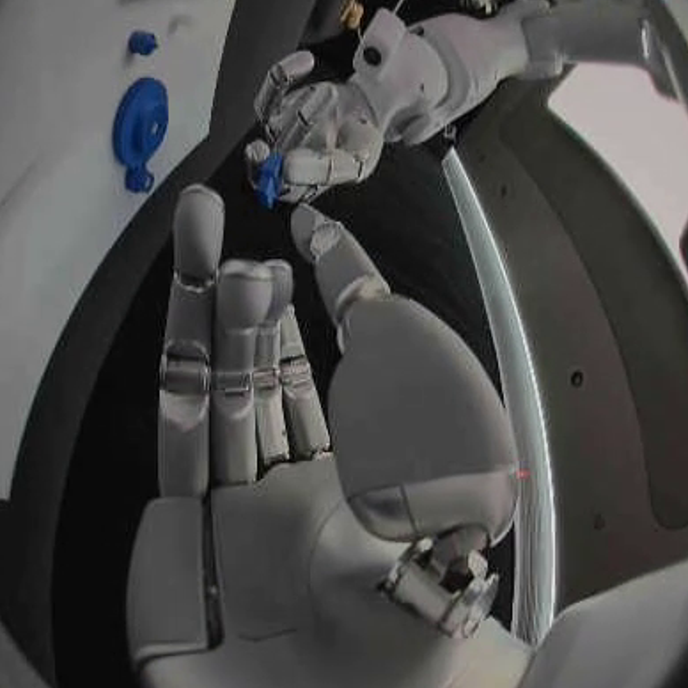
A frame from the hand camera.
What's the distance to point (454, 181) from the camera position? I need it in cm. 209.1
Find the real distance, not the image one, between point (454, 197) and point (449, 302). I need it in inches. 52.7
